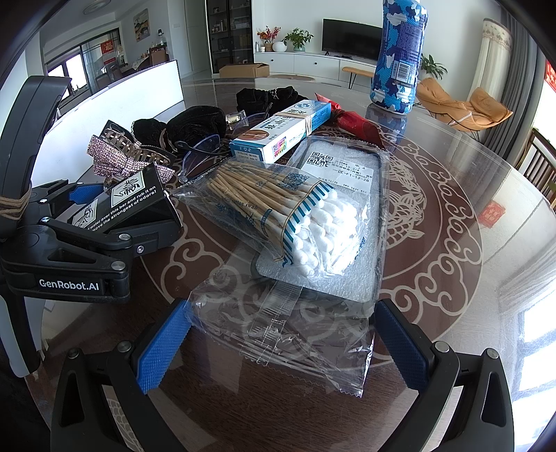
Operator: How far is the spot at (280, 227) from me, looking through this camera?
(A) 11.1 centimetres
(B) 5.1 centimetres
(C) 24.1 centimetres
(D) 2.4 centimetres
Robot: (A) 11.1 centimetres
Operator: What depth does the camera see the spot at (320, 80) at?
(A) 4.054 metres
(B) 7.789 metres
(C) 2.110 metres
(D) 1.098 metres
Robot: (C) 2.110 metres
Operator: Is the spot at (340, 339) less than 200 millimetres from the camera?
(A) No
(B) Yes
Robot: (B) Yes
